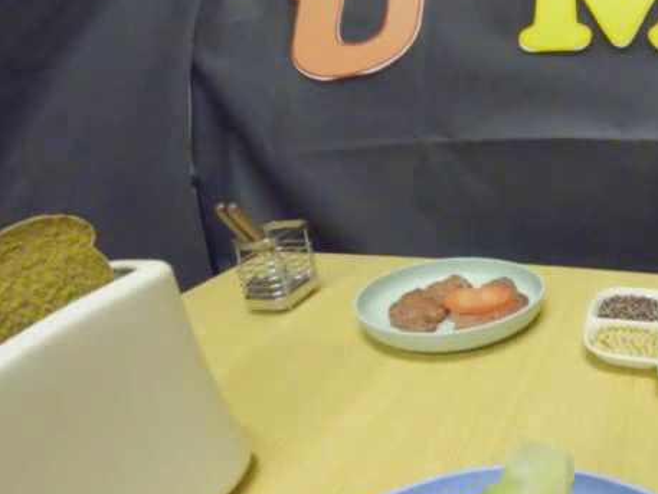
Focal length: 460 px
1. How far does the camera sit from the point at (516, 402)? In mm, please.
Approximately 309 millimeters.
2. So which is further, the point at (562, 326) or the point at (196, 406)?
The point at (562, 326).
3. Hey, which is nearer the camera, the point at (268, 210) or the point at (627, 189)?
The point at (627, 189).
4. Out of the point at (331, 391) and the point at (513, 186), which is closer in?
The point at (331, 391).
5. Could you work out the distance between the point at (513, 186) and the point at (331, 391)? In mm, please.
Approximately 480 millimeters.
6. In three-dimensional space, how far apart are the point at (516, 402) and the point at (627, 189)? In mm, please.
Approximately 463 millimeters.
